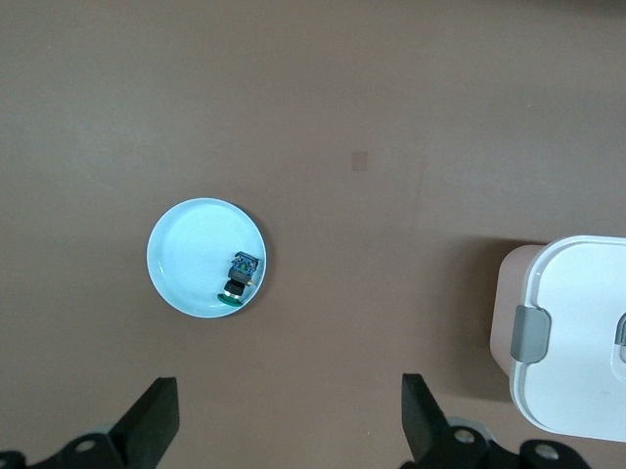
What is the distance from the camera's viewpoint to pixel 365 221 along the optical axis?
1.908ft

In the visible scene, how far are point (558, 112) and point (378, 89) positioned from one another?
0.269 m

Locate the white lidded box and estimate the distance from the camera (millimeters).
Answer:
[576,342], 436 millimeters

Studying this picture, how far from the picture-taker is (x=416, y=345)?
1.950ft

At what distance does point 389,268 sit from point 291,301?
6.34 inches

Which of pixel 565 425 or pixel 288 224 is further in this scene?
pixel 288 224

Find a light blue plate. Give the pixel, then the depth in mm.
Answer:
(186,255), 597 mm

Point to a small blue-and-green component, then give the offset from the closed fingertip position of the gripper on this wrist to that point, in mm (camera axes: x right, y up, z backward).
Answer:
(241, 276), offset (-102, 6, -402)

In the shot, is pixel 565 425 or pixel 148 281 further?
pixel 148 281

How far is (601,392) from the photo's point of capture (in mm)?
439

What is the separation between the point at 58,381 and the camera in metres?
0.628

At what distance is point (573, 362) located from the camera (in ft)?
1.439

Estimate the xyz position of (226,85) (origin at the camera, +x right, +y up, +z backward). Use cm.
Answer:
(-13.6, 23.3, -57.4)

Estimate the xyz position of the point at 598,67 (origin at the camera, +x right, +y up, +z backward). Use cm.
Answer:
(41.0, 24.9, -54.7)

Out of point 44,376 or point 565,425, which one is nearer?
point 565,425

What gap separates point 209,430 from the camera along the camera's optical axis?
0.623 m

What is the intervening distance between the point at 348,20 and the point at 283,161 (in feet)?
0.755

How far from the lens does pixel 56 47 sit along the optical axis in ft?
1.911

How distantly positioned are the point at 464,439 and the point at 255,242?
506 mm

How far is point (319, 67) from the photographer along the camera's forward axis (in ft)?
1.855
